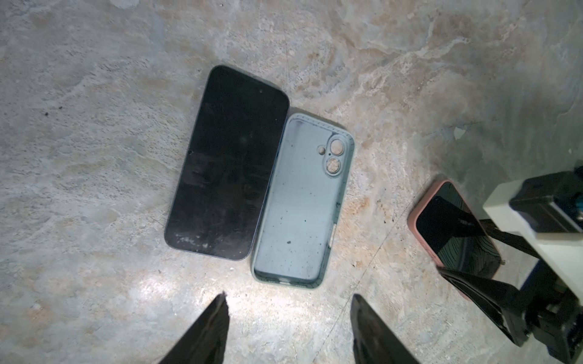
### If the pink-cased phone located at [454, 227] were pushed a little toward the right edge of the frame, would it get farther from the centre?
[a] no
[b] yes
[b]

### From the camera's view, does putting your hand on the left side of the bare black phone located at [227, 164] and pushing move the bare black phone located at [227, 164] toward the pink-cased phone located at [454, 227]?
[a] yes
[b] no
[a]

